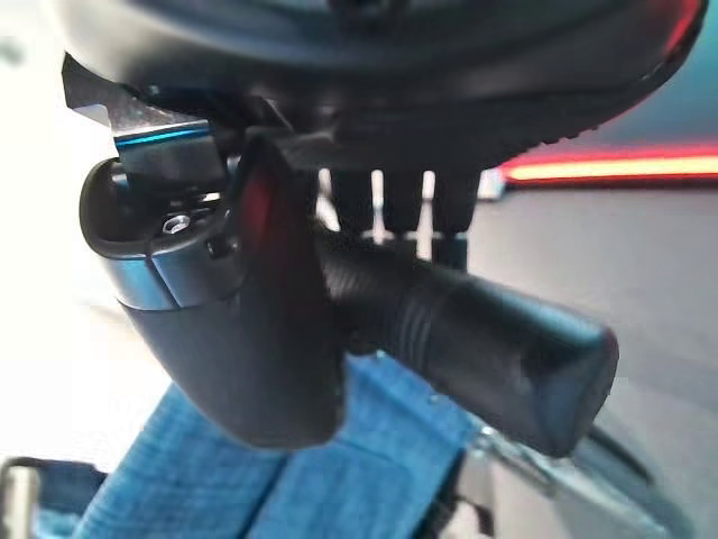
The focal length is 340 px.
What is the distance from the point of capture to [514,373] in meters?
0.070

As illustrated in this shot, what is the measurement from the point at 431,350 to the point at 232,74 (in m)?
0.070

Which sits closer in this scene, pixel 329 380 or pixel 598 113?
pixel 598 113

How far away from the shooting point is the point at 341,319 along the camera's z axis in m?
0.102

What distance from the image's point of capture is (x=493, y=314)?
80 millimetres

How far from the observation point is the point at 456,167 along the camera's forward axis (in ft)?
0.261

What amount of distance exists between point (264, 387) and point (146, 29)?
0.203 ft

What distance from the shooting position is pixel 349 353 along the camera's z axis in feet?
0.345

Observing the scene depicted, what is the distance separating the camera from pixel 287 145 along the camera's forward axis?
7.1 cm

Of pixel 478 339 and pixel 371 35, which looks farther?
pixel 478 339

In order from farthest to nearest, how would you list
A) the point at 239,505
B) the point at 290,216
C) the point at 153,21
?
the point at 239,505, the point at 290,216, the point at 153,21

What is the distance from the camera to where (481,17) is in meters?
0.044

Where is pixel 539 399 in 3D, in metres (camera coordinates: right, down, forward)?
(0.036, 0.023, 0.067)

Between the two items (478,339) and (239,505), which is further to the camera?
(239,505)

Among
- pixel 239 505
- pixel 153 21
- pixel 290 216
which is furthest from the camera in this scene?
pixel 239 505

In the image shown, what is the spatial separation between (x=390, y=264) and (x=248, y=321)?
0.168 feet

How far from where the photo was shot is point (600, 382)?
69 millimetres

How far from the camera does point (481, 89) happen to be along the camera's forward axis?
0.169ft

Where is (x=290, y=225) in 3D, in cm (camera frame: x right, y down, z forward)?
(-1.3, -1.1, 6.6)

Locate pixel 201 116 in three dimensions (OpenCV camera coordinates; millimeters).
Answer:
(-24, -26, 53)

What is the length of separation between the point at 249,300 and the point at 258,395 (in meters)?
0.025

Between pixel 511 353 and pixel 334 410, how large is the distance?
0.046 meters
